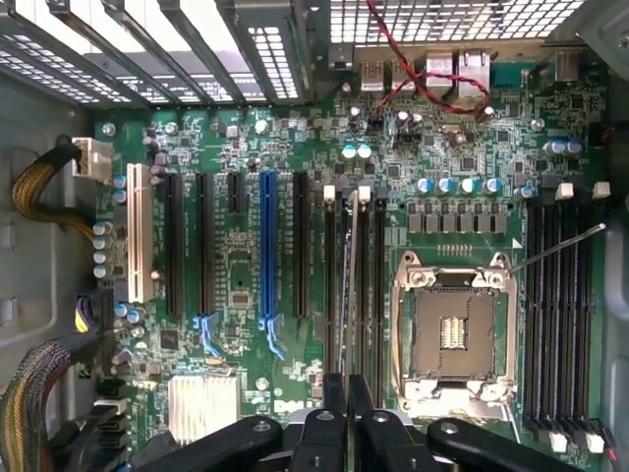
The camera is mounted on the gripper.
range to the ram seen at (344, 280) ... 9.6 in.
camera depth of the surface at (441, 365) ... 9.6 in.
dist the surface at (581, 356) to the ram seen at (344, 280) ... 6.0 in.
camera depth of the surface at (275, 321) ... 9.5 in.
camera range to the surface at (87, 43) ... 6.5 in.
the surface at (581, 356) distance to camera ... 9.2 in.
